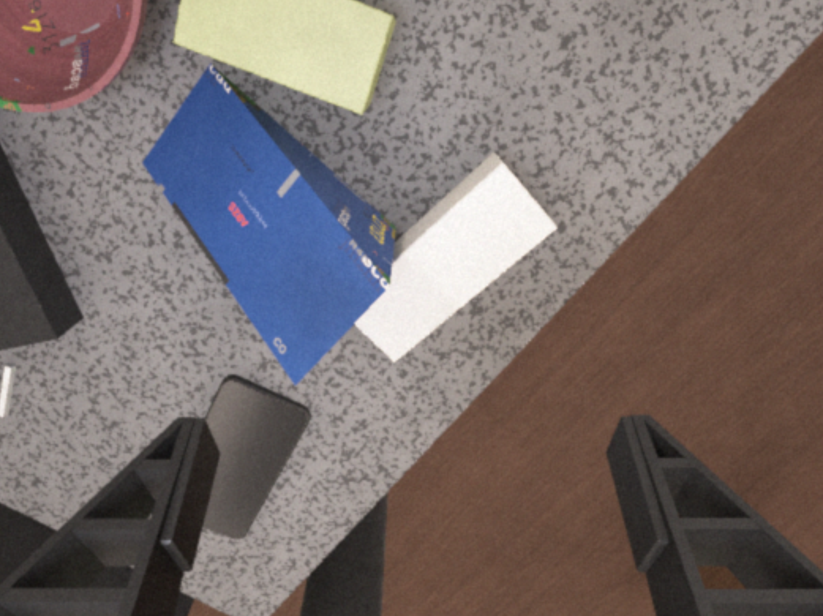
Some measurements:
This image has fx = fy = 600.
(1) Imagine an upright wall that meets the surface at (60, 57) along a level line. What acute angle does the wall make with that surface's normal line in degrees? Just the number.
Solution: 51
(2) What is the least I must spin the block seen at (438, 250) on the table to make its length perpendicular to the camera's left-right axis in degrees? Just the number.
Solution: 47
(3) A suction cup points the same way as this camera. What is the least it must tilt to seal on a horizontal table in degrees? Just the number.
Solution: 23
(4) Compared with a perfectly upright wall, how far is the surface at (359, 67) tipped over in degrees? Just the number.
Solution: 90
